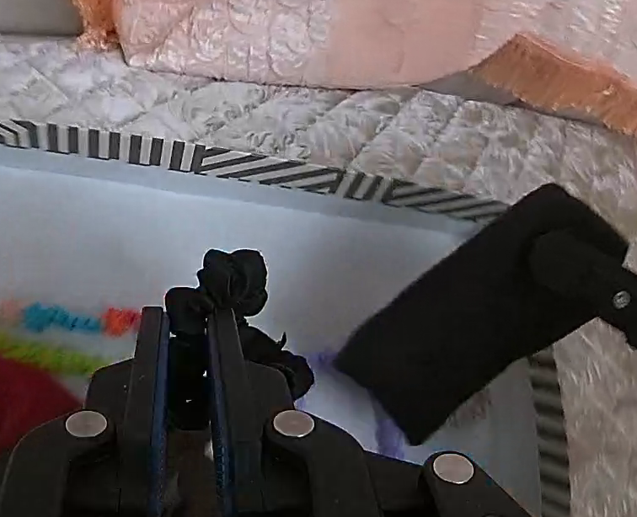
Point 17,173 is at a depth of 0.229 m.
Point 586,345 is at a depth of 0.316 m.
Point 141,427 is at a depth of 0.079 m.
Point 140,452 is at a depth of 0.073 m.
